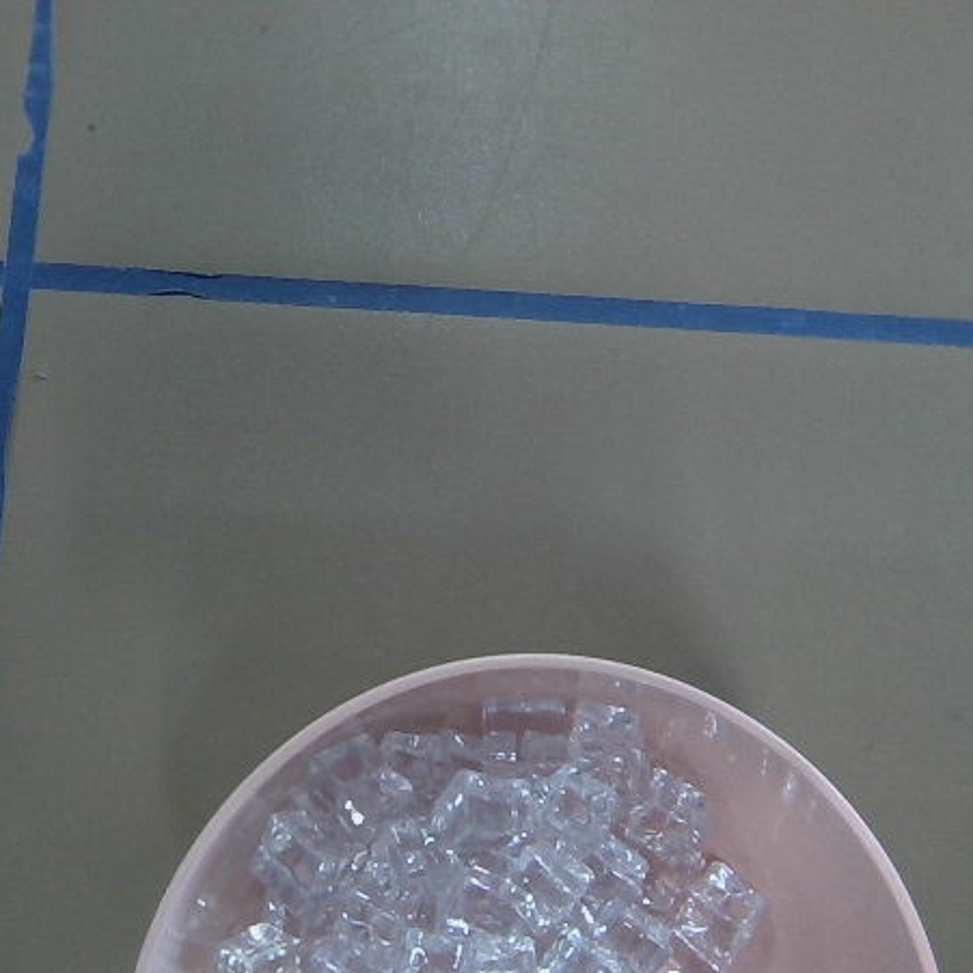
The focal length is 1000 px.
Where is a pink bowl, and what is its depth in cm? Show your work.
Position in the image: (868, 909)
Edges: (193, 845), (879, 845)
Size in pixels = 879 - 193 = 686 px
Real size ≈ 17.1 cm
Distance = focal length · real size / size in pixels = 1000 · 17.1 / 686 = 24.9 cm
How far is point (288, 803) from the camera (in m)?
0.285
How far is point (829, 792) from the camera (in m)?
0.250
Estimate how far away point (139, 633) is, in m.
0.349
